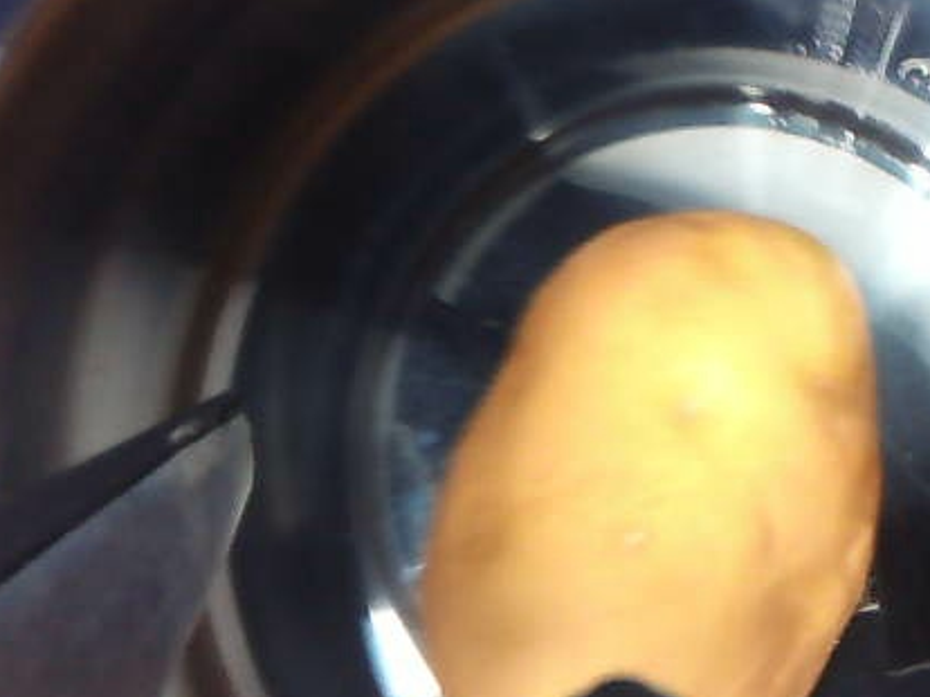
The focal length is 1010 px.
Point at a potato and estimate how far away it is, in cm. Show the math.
Pixel: (657, 518)
Opposite edges: (651, 219), (651, 684)
Apparent size = 684 - 219 = 465 px
Physical size ~ 6.0 cm
Depth = focal length * physical size / apparent size = 1010 * 6.0 / 465 = 13.0 cm
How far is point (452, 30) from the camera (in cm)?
18.0
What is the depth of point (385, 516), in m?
0.192
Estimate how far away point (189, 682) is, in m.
0.158
